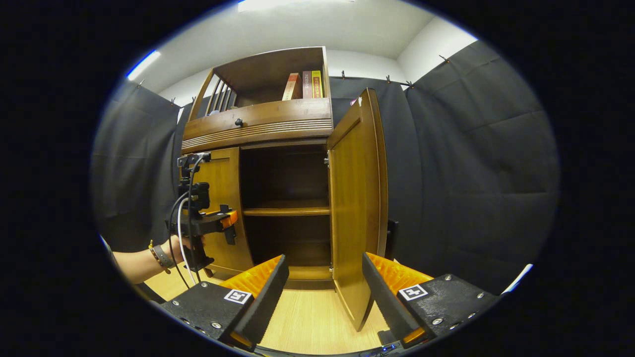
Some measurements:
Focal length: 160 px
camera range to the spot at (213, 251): 0.473 metres
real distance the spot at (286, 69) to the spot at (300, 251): 1.192 metres
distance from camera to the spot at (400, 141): 1.042 metres
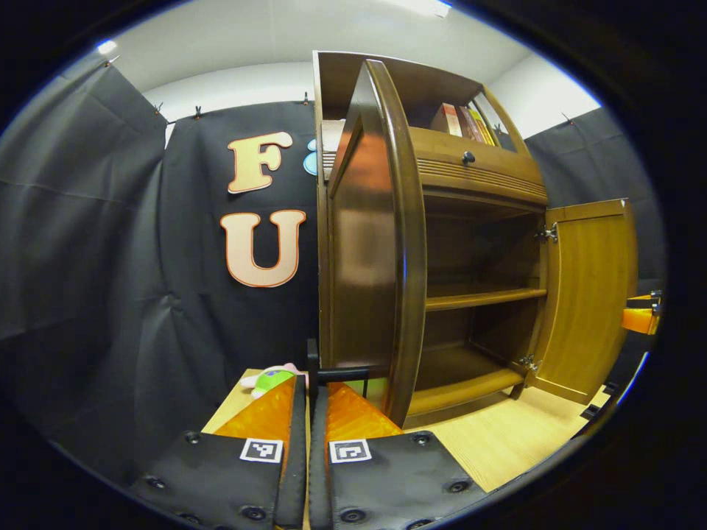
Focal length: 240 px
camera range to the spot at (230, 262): 0.857 metres
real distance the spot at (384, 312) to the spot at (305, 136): 1.008 metres
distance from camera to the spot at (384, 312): 0.132 metres
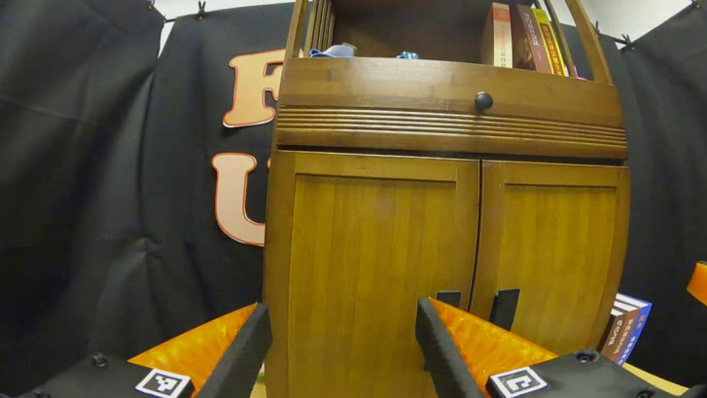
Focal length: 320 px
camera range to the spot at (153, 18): 0.896 metres
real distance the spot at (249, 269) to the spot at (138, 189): 0.511 metres
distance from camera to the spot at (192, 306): 1.001 metres
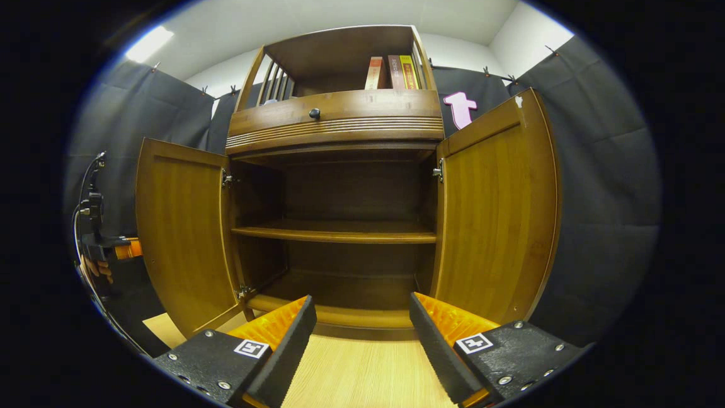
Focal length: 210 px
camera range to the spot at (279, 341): 0.079 metres
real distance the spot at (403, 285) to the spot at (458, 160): 0.708 metres
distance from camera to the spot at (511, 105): 0.158 metres
